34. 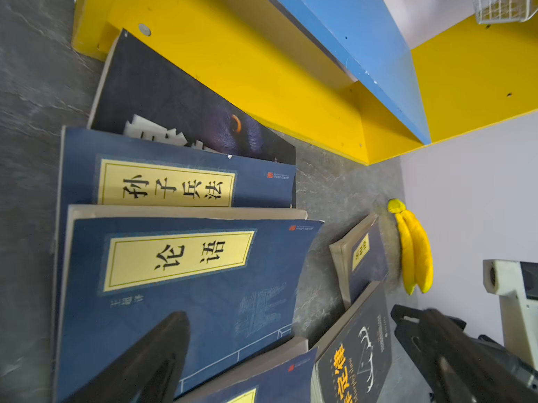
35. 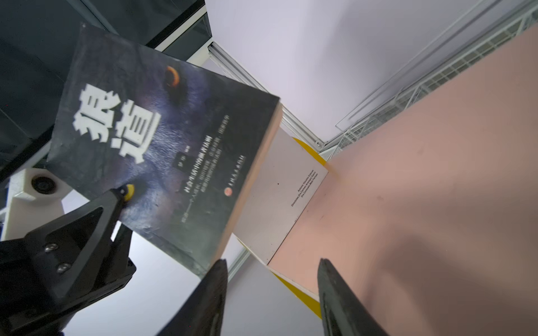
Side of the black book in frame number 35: left.
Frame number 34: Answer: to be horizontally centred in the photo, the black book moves left.
